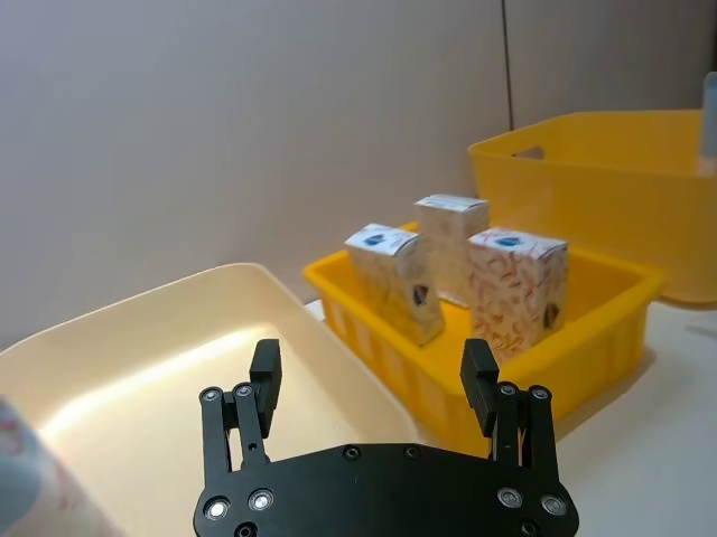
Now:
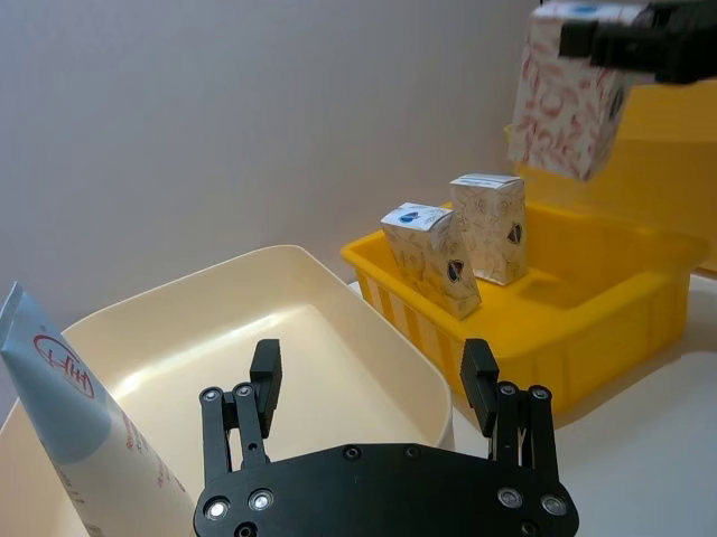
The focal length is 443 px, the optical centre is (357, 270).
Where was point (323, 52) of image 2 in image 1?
[288, 67]
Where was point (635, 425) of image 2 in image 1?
[598, 457]
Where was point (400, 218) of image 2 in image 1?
[365, 241]
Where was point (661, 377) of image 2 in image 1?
[622, 406]
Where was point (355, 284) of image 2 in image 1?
[315, 307]
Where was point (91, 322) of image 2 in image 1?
[27, 345]
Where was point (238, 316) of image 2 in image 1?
[192, 337]
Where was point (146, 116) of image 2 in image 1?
[96, 125]
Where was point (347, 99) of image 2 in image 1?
[312, 115]
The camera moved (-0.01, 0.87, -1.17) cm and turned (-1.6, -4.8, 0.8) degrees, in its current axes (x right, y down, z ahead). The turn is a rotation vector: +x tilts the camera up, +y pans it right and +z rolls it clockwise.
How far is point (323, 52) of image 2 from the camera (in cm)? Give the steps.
Same point in image 1: (288, 67)
Lens distortion: small
Corrected for the turn = (288, 67) rotated by (1.6, 4.8, -0.8) degrees = (322, 55)
Disparity in y = 55 - 52 = 3 px, too small to triangulate
Depth by eye ≈ 44.1 cm
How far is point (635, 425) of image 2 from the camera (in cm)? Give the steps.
Same point in image 1: (598, 457)
Lens distortion: small
Corrected for the turn = (598, 457) rotated by (1.6, 4.8, -0.8) degrees = (648, 448)
Disparity in y = 448 - 425 = 23 px
Pixels from centre = 448 - 270 = 178 px
Depth = (focal length × move down - pixels from centre × move ahead) / disparity = (443 × 0.87 - 178 × (-1.17)) / 23 = (385.41 - (-208.26)) / 23 = 593.67 / 23 = 25.8 cm
